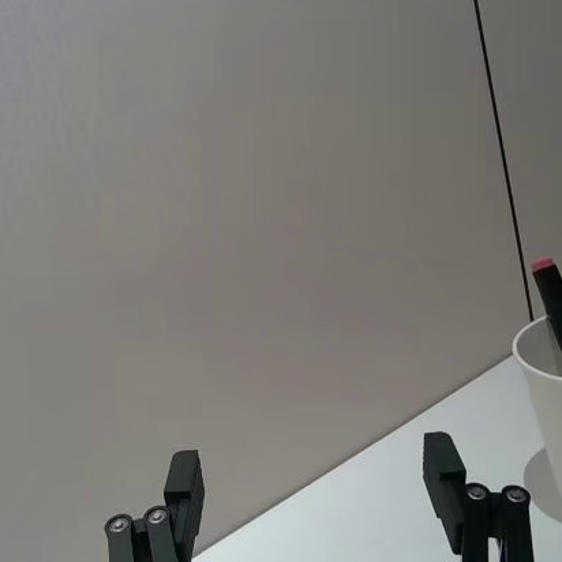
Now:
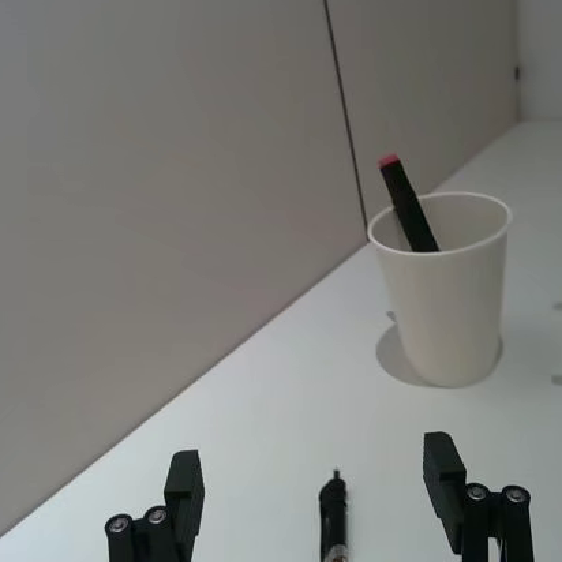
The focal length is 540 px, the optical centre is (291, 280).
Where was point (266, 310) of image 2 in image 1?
[408, 406]
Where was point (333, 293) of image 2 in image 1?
[484, 397]
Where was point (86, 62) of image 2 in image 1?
[244, 165]
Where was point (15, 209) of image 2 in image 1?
[170, 296]
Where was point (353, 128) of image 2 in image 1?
[519, 220]
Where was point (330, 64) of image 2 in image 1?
[494, 155]
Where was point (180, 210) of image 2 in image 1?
[323, 301]
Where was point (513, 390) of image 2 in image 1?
out of view
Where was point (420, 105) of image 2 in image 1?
out of view
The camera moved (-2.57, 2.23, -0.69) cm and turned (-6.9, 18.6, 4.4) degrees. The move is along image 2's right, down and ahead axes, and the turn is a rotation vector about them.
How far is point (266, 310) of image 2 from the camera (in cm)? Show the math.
Same point in image 1: (408, 406)
Lens distortion: small
Corrected for the turn = (408, 406) rotated by (6.9, -18.6, -4.4) degrees = (237, 335)
Shift in x = 237 - 266 = -29 px
Pixels from centre = 237 - 291 = -54 px
Depth = (focal length * move right - pixels from centre * move ahead) / shift = (540 * (-2.57) - (-54) * (-0.69)) / (-29) = (-1387.8 - 37.26) / (-29) = -1425.06 / (-29) = 49.1 cm
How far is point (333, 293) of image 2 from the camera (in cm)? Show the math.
Same point in image 1: (484, 397)
Lens distortion: small
Corrected for the turn = (484, 397) rotated by (6.9, -18.6, -4.4) degrees = (305, 318)
Shift in x = 305 - 333 = -28 px
Pixels from centre = 305 - 291 = 14 px
Depth = (focal length * move right - pixels from centre * move ahead) / shift = (540 * (-2.57) - 14 * (-0.69)) / (-28) = (-1387.8 - (-9.66)) / (-28) = -1378.14 / (-28) = 49.2 cm
